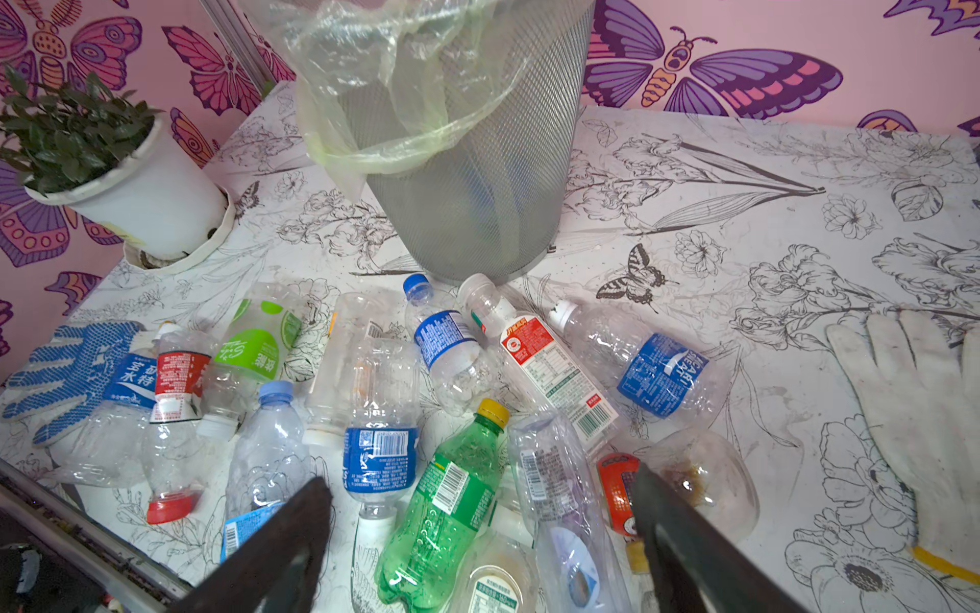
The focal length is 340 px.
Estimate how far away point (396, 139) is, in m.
0.240
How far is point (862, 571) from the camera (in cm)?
26.4
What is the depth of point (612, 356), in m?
0.320
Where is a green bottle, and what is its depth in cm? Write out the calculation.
Pixel: (430, 541)
Endpoints: (414, 491), (482, 521)
Apparent size = √((482 − 414)² + (521 − 491)²) = 74 px
Physical size ≈ 5.9 cm
Distance from the camera = focal length × physical size / apparent size = 340 × 5.9 / 74 = 27.1 cm
